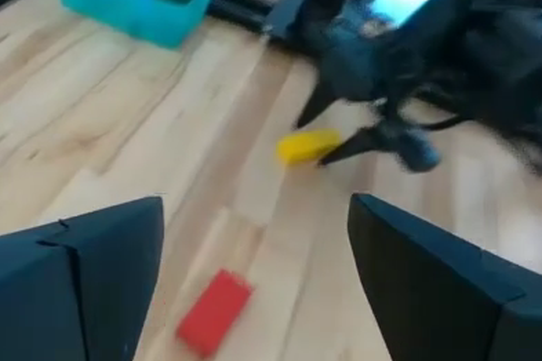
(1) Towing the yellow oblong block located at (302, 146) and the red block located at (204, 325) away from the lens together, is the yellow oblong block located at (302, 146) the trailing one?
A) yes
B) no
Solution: B
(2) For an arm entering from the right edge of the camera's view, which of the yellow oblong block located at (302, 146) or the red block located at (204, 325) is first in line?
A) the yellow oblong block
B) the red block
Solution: A
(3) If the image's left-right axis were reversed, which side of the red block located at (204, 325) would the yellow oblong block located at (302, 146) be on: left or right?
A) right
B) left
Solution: B
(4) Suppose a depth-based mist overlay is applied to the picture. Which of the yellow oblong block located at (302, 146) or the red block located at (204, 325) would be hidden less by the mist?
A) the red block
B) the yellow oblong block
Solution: A
